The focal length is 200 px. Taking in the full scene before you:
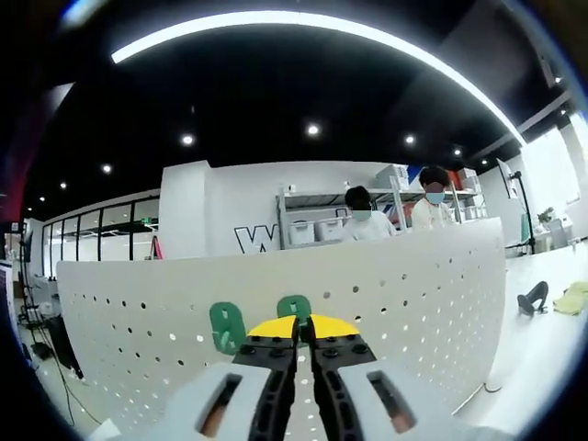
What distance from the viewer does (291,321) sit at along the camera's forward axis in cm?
9.9

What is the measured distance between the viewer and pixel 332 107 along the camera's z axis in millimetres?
2235

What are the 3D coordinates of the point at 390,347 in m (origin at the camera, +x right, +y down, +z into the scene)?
(0.087, 0.115, 0.141)

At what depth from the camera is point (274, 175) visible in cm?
274.6

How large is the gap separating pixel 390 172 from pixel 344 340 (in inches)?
116.24

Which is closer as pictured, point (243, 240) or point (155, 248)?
point (155, 248)

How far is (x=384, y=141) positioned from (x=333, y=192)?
162.9 centimetres

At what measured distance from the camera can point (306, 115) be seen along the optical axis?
2333 mm

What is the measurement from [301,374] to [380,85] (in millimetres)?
2753

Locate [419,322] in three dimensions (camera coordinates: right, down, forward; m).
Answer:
(0.122, 0.098, 0.150)

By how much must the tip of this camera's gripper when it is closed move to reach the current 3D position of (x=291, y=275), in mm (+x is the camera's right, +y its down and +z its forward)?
(-2, -14, 16)

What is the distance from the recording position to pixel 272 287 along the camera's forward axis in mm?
137

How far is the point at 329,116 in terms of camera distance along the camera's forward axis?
236.8 centimetres

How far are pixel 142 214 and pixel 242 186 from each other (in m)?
2.060

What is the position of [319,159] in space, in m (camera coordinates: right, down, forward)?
(0.342, -1.079, 3.051)

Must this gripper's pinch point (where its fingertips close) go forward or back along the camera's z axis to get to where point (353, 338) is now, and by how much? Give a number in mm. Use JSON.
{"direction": "back", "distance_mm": 52}

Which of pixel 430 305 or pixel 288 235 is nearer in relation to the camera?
pixel 430 305

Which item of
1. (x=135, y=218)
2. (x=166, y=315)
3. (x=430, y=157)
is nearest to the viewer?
(x=166, y=315)

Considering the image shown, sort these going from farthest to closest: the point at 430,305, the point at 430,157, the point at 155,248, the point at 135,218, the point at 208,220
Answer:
the point at 430,157, the point at 135,218, the point at 208,220, the point at 155,248, the point at 430,305

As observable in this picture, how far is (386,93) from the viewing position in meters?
1.941

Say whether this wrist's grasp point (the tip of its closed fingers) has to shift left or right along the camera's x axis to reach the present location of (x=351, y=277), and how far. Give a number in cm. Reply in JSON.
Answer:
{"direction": "right", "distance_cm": 4.5}

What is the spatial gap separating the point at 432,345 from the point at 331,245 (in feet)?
0.567

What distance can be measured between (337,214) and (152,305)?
2.743 meters

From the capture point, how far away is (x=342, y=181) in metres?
2.901

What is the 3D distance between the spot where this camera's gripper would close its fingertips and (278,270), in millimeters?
26

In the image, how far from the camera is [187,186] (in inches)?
89.29
